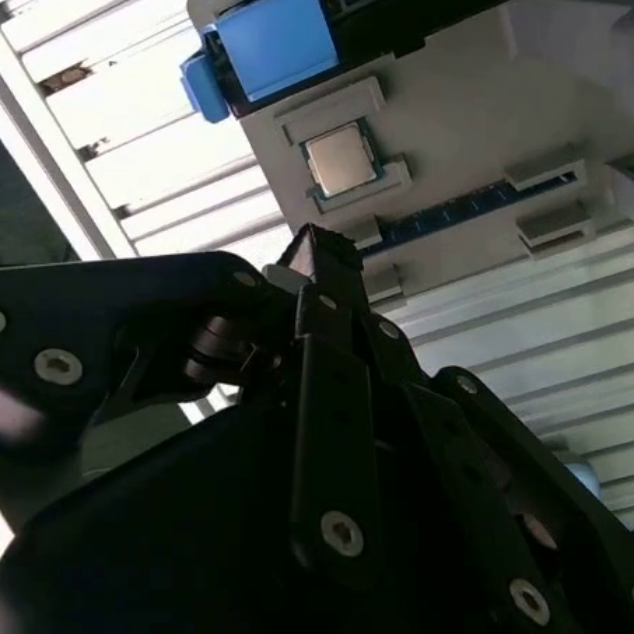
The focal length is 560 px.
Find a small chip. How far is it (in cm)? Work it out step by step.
Location: (336, 158)
Endpoints: (312, 171), (372, 148)
Apparent span = sqrt((372 - 312)**2 + (171 - 148)**2) = 64 px
True span ~ 3.5 cm
Distance from the camera = focal length * true span / apparent span = 560 * 3.5 / 64 = 30.6 cm
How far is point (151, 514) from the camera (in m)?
0.065
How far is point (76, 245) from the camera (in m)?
0.351
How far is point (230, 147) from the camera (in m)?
0.318
